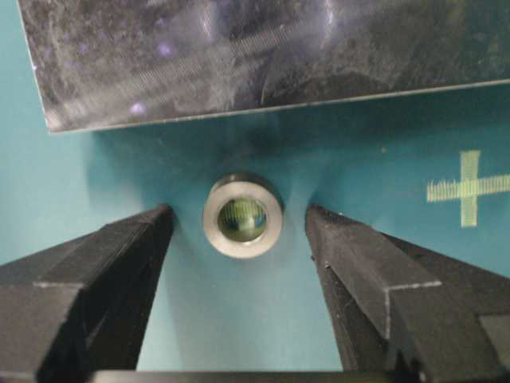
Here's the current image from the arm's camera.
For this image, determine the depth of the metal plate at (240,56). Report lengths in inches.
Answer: Estimated at 5.0 inches.
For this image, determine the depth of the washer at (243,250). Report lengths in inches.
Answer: Estimated at 6.3 inches.
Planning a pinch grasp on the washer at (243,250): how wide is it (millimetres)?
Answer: roughly 24 millimetres
